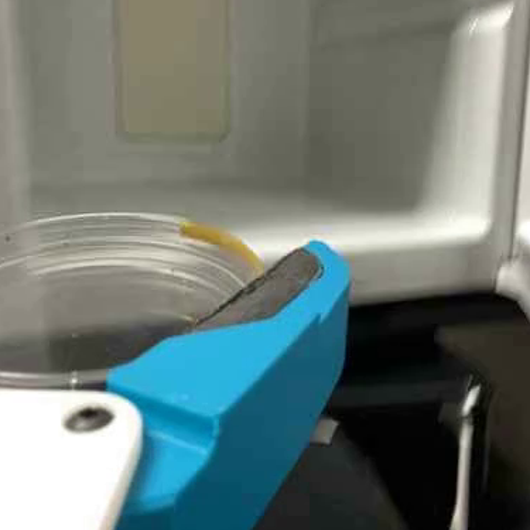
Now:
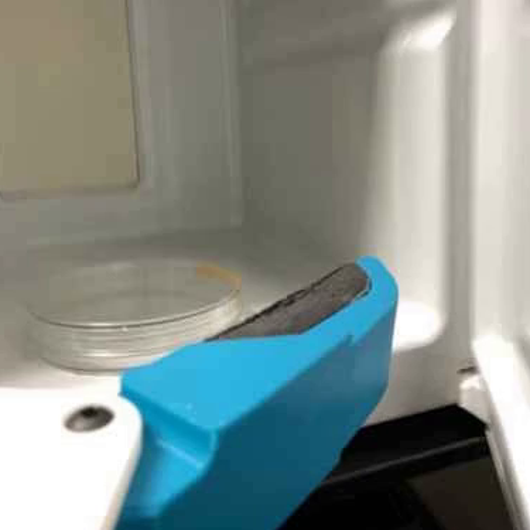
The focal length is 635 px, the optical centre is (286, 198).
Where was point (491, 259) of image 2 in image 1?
[529, 180]
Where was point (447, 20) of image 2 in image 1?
[508, 11]
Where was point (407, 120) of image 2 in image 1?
[472, 82]
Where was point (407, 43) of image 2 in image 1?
[475, 26]
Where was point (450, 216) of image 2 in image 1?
[502, 149]
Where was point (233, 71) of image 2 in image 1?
[307, 48]
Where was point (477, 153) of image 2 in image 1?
[524, 105]
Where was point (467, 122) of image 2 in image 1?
[518, 82]
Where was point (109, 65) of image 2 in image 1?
[211, 36]
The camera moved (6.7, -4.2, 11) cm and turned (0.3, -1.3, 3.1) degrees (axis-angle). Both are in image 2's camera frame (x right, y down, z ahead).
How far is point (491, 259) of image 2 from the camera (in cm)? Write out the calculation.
Match in image 1: (529, 180)
Lens distortion: small
With the camera's turn undone = (529, 180) rotated by (-0.3, 1.3, -3.1) degrees = (544, 170)
Parallax in y = 170 - 259 = -89 px
Pixels from centre = 170 - 198 = -28 px
Depth = (focal length * move down - pixels from centre * move ahead) / parallax = (635 * (-4.2) - (-28) * 11) / (-89) = (-2667 - (-308)) / (-89) = -2359 / (-89) = 26.5 cm
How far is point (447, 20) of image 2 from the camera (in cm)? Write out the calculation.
Match in image 1: (508, 11)
Lens distortion: small
With the camera's turn undone = (508, 11) rotated by (-0.3, 1.3, -3.1) degrees = (513, 1)
Parallax in x = 513 - 447 = 66 px
Pixels from centre = 513 - 286 = 227 px
Depth = (focal length * move right - pixels from centre * move ahead) / parallax = (635 * 6.7 - 227 * 11) / 66 = (4254.5 - 2497) / 66 = 1757.5 / 66 = 26.6 cm
